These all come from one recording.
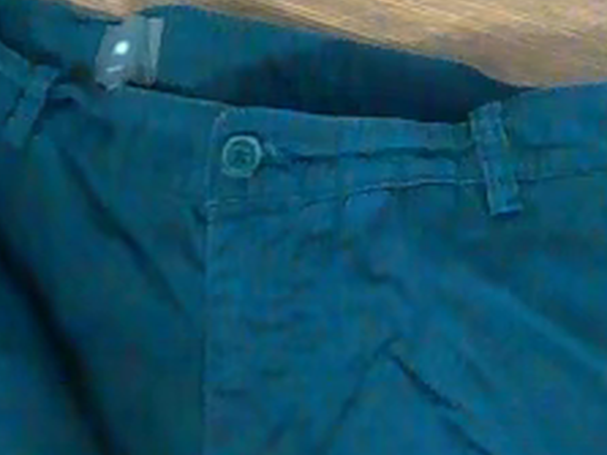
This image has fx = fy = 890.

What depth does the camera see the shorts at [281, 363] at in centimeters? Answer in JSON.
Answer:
{"result_cm": 35.9}
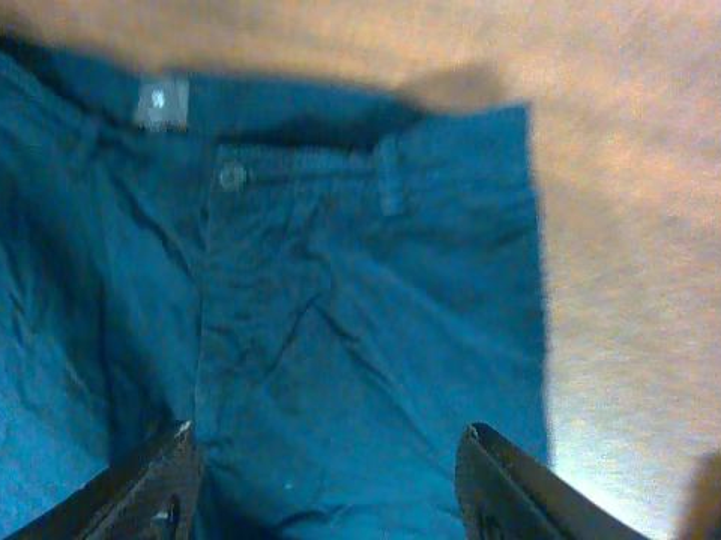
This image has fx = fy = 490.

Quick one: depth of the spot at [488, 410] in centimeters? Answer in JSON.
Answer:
{"result_cm": 27.0}
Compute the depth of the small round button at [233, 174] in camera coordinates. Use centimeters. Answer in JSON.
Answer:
{"result_cm": 28.9}
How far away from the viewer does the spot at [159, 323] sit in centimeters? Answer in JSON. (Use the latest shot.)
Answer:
{"result_cm": 30.5}
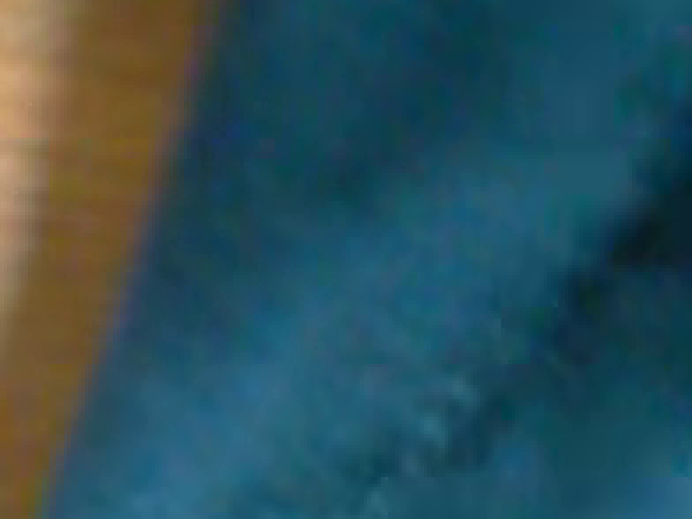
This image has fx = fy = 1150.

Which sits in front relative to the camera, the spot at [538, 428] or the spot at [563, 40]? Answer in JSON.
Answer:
{"result": "spot at [563, 40]"}
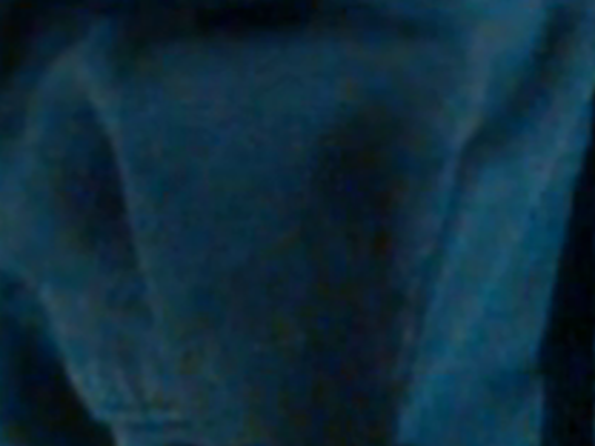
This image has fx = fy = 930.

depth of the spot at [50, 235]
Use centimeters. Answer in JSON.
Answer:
{"result_cm": 13.2}
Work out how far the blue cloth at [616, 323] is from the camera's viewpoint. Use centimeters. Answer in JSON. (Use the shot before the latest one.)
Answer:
{"result_cm": 9.7}
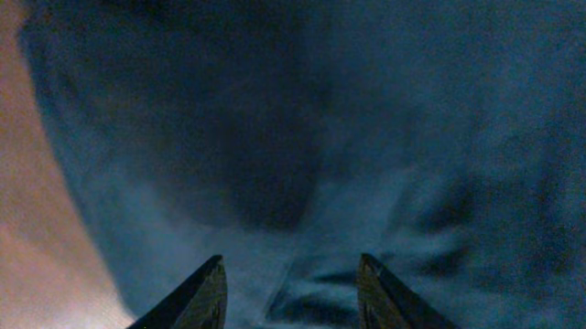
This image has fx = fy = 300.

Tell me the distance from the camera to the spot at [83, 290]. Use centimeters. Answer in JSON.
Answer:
{"result_cm": 21.7}
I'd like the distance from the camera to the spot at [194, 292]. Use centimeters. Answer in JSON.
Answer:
{"result_cm": 6.9}
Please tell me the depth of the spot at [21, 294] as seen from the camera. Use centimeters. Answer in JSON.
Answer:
{"result_cm": 21.7}
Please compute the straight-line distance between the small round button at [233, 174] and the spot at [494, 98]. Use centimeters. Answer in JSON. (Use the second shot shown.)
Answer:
{"result_cm": 16.6}
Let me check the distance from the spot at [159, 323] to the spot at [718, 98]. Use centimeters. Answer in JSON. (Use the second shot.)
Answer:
{"result_cm": 35.8}
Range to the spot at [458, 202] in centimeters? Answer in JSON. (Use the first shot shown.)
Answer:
{"result_cm": 35.0}
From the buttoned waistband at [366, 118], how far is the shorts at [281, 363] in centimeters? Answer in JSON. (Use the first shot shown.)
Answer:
{"result_cm": 10.4}
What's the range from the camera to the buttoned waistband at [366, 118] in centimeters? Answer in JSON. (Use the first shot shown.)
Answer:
{"result_cm": 35.5}
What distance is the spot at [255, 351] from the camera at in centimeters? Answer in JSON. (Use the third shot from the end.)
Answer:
{"result_cm": 8.2}
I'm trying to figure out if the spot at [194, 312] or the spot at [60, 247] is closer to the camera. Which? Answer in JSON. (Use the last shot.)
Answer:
{"result": "spot at [194, 312]"}
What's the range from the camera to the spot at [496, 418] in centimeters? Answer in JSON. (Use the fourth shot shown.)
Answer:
{"result_cm": 15.3}
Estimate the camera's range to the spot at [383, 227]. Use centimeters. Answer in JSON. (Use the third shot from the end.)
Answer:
{"result_cm": 8.2}
